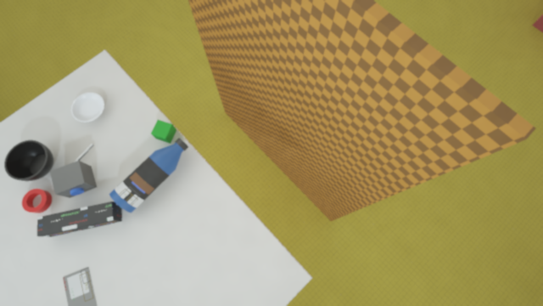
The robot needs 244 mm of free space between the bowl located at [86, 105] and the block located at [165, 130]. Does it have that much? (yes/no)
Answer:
No.
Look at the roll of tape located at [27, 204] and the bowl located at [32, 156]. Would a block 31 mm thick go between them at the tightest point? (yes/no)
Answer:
No.
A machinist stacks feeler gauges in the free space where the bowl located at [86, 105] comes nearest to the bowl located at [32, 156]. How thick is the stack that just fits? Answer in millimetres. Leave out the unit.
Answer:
85
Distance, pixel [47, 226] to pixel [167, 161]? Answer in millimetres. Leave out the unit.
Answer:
269
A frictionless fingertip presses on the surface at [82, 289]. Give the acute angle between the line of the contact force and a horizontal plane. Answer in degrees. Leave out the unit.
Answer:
90
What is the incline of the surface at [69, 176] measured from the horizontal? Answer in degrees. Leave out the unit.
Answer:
0
